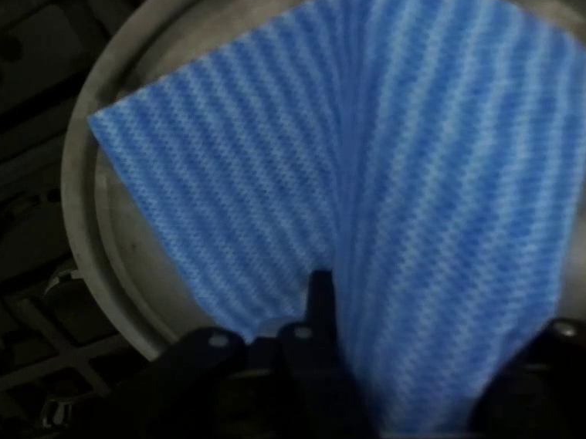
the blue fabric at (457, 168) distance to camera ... 4.9 inches.
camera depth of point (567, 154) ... 4.9 inches.
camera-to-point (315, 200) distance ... 6.3 inches.
